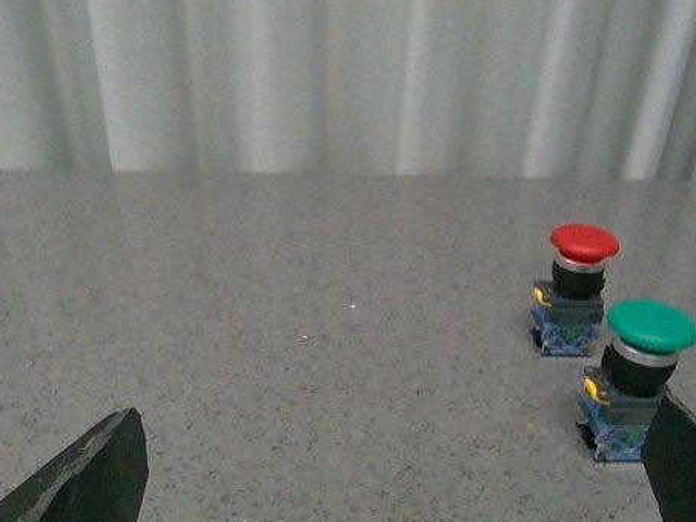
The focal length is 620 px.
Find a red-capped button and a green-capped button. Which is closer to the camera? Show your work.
Red-capped button: pixel (584, 243), depth ≈ 34.9 cm
Green-capped button: pixel (653, 327), depth ≈ 27.0 cm
Depths: 27.0 < 34.9
Answer: green-capped button
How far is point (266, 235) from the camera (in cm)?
53.7
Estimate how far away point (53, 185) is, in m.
0.65
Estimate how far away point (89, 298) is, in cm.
43.8
